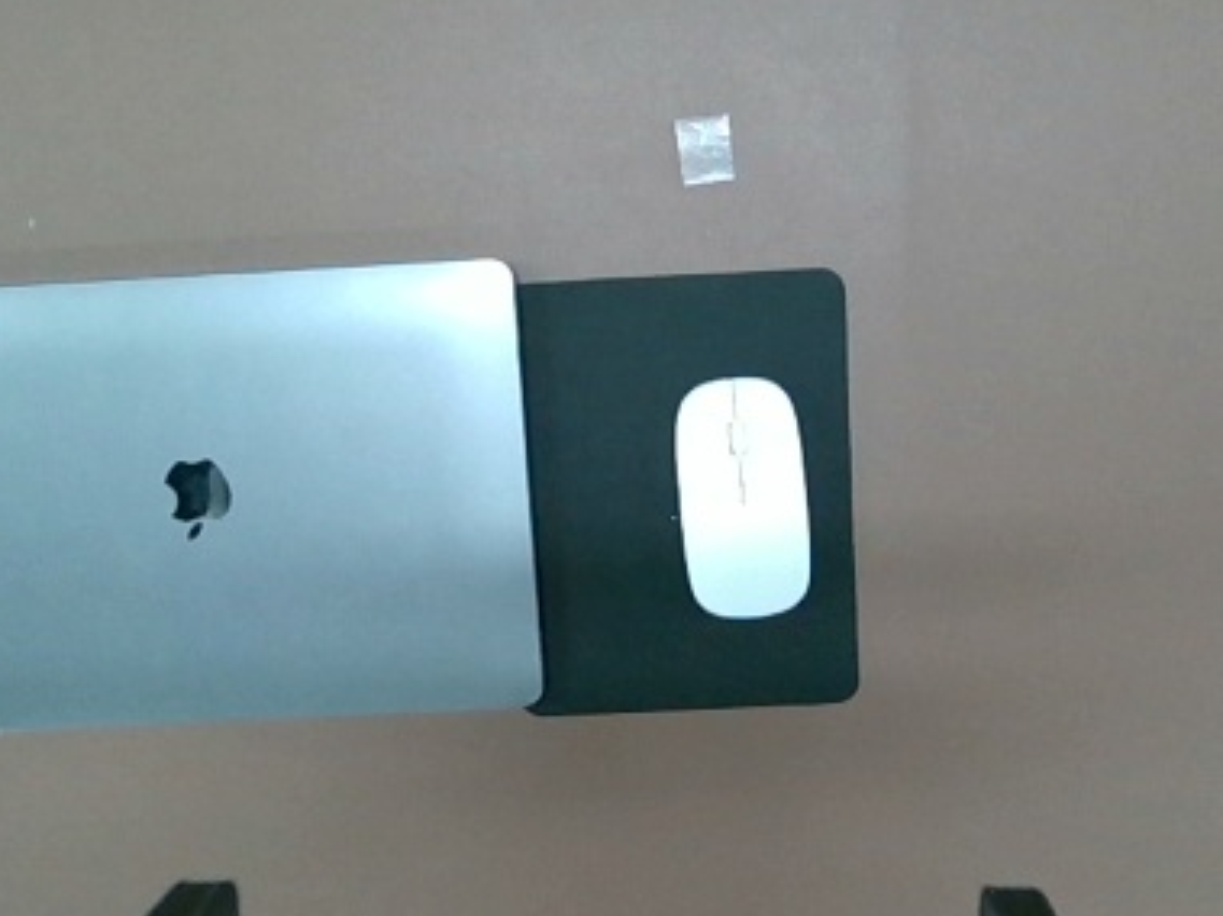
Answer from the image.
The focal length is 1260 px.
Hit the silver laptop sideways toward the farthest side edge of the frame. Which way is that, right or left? right
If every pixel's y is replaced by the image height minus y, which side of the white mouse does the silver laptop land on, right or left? left
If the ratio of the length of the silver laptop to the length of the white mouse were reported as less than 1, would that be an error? yes
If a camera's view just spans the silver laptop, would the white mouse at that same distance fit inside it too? yes
